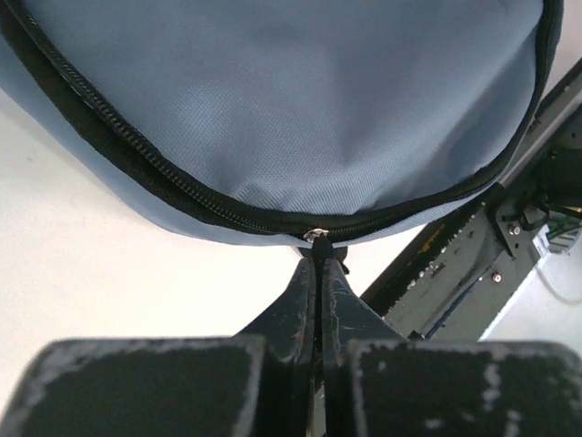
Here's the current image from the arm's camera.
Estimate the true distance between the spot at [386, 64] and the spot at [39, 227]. ~216 mm
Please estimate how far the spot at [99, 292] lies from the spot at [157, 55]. ~155 mm
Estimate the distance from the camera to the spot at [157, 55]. ~172 mm
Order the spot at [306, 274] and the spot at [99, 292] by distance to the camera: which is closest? the spot at [306, 274]
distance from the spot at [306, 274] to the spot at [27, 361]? ~210 mm
